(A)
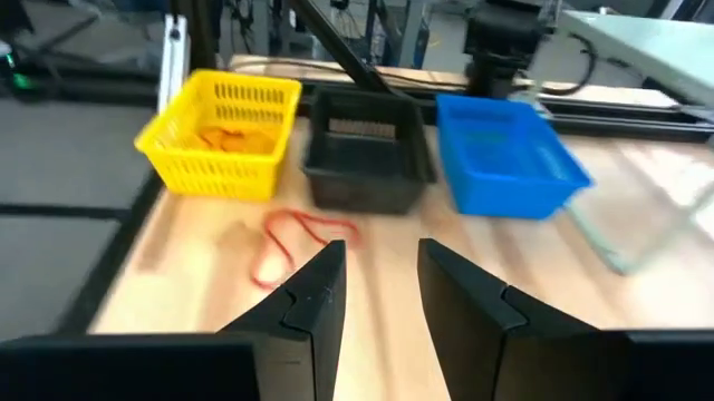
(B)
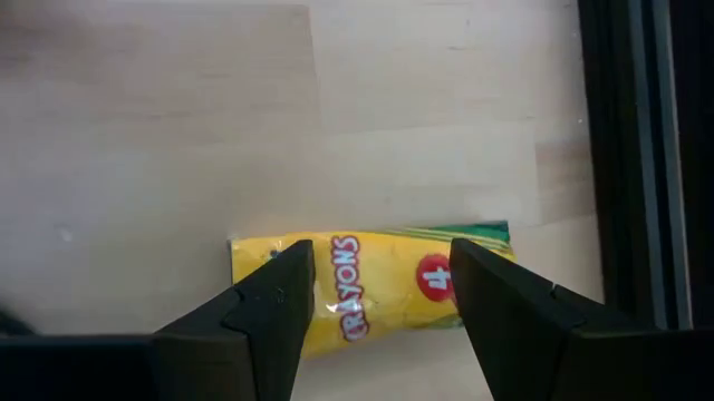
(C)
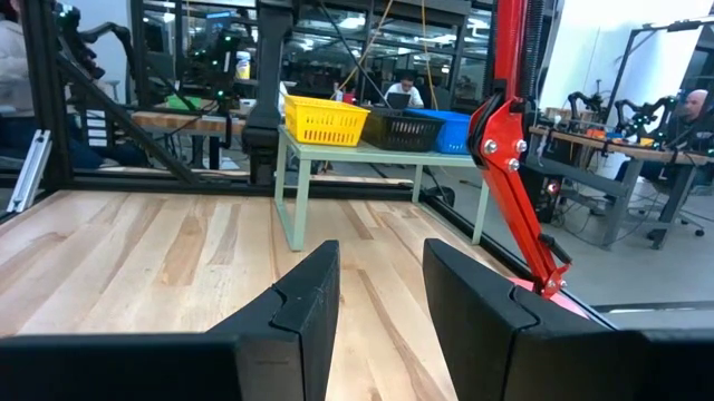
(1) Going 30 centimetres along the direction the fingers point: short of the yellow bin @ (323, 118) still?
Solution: yes
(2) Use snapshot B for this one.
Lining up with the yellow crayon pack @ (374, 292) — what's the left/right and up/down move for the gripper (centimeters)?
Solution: 0.5 centimetres to the left, then 1.1 centimetres down
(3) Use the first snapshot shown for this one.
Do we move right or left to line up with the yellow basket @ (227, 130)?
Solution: left
